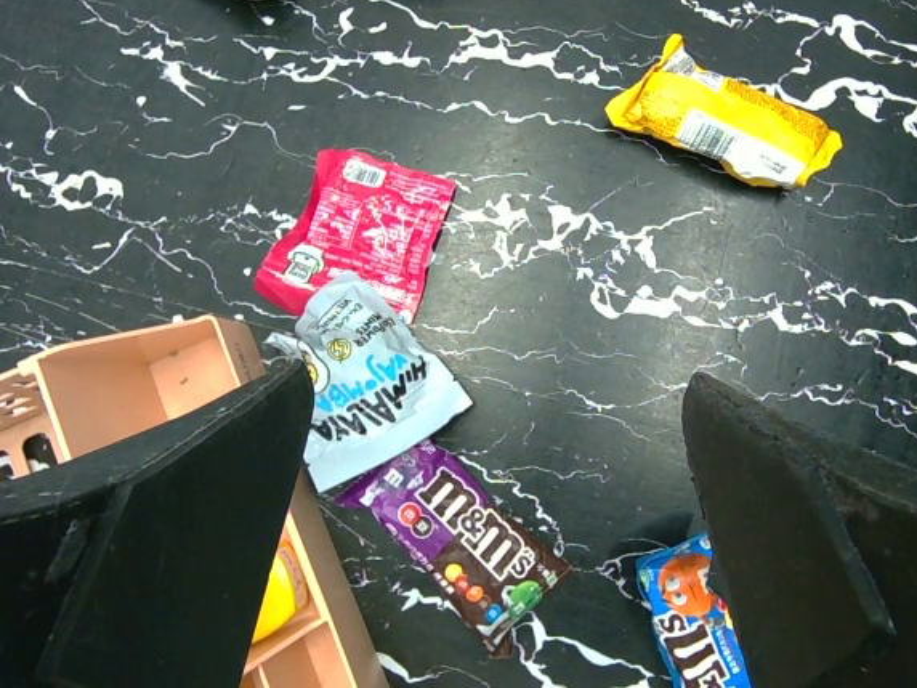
### Quick one: lateral offset from the jaws to the pink packet seen at (372, 218)? [cm] A rough figure will do.
left 7 cm

### My fingers vs the blue candy packet seen at (693, 624): how far apart, left to right? [cm] A rough figure will do.
right 10 cm

### Give the distance from the end effector fingertips to the purple packet seen at (492, 568). [cm] A rough figure will do.
about 21 cm

